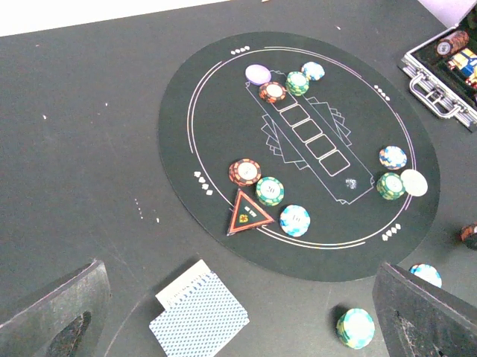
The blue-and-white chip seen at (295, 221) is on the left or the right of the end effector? right
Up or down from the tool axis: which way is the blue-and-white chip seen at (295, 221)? down
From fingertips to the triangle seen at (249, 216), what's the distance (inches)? 11.8 in
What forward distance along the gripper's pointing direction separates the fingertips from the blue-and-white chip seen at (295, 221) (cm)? 26.8 cm
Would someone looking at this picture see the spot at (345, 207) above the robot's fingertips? yes
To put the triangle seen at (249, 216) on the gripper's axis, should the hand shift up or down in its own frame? down
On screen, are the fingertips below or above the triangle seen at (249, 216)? below
